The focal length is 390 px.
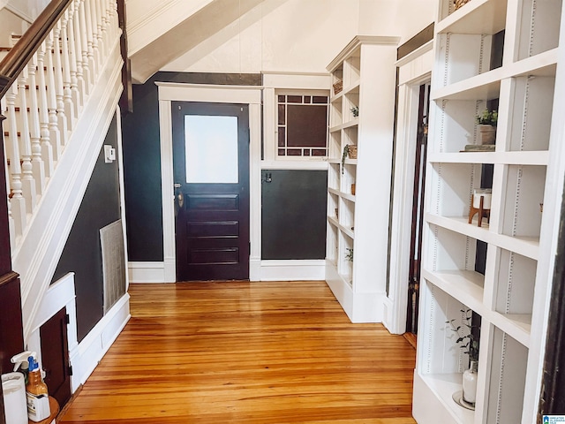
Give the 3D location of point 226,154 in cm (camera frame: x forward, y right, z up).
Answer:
(441, -63, 65)

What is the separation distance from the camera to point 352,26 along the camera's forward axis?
4340mm

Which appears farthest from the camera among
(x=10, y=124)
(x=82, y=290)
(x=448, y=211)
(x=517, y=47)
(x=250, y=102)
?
(x=250, y=102)

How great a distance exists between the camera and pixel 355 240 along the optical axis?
11.0ft

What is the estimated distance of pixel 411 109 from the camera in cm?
295

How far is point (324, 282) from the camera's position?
464cm

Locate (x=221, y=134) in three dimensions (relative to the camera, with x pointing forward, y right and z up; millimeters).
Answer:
(4383, -687, 865)

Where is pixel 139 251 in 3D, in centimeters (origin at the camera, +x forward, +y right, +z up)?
(446, -162, -45)

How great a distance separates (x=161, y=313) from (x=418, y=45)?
123 inches

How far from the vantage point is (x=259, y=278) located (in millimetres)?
4633

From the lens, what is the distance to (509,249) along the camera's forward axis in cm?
139

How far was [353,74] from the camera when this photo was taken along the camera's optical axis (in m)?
3.53

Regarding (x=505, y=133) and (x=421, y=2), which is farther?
(x=421, y=2)

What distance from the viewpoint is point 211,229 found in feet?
14.8

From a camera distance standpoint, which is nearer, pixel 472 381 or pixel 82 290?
pixel 472 381

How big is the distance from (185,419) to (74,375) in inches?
31.3

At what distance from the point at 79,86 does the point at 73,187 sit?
0.65 metres

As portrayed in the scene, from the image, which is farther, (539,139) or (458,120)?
(458,120)

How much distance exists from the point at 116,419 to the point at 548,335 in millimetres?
2132

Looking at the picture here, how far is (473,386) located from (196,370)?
5.64 ft

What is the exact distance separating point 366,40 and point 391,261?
1.78m

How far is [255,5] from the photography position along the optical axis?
13.4ft

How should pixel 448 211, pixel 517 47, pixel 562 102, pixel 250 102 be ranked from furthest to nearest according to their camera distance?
1. pixel 250 102
2. pixel 448 211
3. pixel 517 47
4. pixel 562 102
